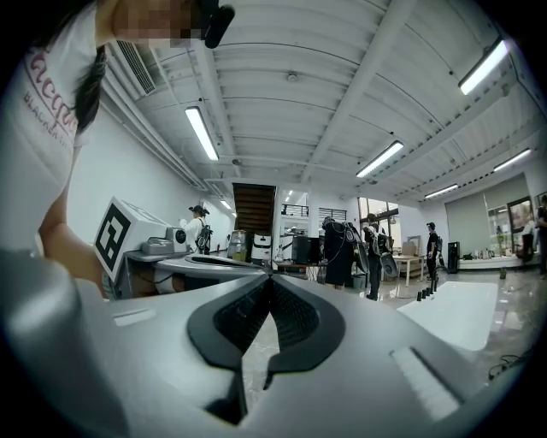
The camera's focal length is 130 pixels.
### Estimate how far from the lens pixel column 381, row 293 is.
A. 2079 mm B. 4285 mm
A

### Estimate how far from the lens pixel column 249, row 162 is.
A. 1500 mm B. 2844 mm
B

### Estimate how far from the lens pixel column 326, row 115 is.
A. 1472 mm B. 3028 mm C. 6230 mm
A

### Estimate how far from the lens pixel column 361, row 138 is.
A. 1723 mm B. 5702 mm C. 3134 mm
A

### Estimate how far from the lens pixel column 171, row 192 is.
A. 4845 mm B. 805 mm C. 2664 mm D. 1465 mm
C

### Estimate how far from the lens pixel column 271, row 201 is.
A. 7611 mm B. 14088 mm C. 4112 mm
C

